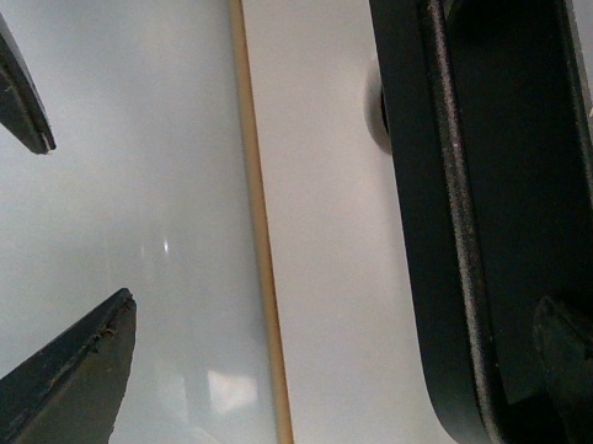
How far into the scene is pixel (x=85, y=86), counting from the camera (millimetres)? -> 207 millimetres
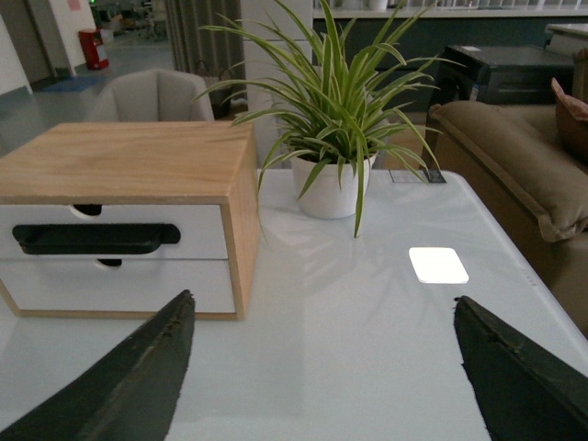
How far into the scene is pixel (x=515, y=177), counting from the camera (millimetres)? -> 1129 millimetres
